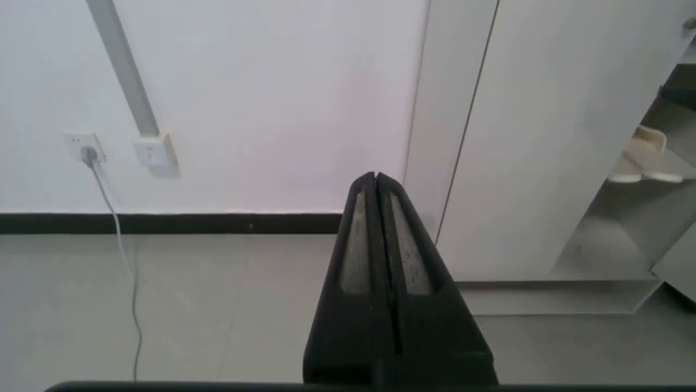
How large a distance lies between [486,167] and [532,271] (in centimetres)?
25.8

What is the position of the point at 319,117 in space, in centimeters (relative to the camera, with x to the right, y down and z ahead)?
(-4.7, -14.6, 62.8)

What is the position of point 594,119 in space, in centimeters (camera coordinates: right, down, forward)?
(28.2, -9.0, 39.5)

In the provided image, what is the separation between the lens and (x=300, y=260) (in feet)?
2.441

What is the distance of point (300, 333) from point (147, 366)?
262 mm

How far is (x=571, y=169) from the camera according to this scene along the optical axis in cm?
44.0

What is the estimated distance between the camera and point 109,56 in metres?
0.539

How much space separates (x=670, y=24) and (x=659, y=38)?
1.3 cm

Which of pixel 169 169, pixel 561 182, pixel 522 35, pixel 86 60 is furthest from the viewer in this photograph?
pixel 169 169

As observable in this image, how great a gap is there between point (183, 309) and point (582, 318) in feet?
2.525

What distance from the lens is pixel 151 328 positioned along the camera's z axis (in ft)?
2.094

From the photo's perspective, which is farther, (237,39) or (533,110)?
(237,39)

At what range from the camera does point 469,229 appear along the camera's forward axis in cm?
50.3

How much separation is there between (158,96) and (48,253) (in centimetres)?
44.9

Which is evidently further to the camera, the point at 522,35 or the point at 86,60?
the point at 86,60

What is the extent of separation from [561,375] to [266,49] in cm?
73.5

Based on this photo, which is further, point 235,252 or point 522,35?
point 235,252

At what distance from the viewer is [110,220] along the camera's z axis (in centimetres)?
75.6

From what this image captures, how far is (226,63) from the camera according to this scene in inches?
22.33

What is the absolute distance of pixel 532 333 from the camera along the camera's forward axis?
651 mm

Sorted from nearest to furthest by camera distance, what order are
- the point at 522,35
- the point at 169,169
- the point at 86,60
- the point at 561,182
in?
the point at 522,35 → the point at 561,182 → the point at 86,60 → the point at 169,169

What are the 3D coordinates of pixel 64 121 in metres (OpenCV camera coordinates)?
(-0.498, -0.137, 0.619)

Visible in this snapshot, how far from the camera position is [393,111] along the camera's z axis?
0.623 m
